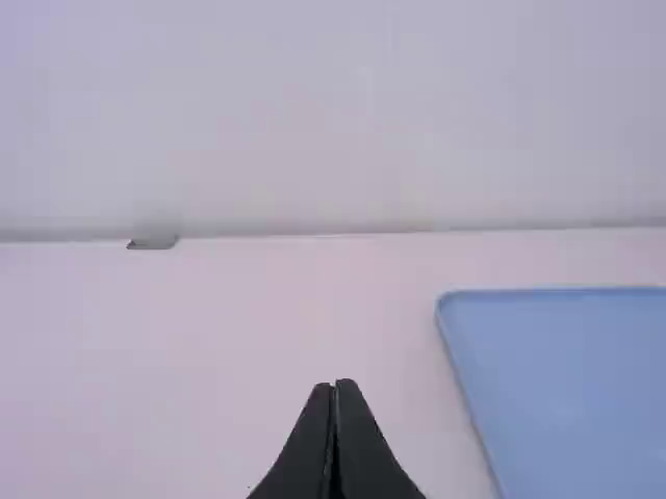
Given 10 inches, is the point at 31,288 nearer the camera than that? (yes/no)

No.

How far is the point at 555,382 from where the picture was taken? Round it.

Approximately 13 inches.

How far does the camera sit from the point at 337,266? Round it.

Approximately 20 inches.

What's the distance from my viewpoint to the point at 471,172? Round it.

Approximately 22 inches.

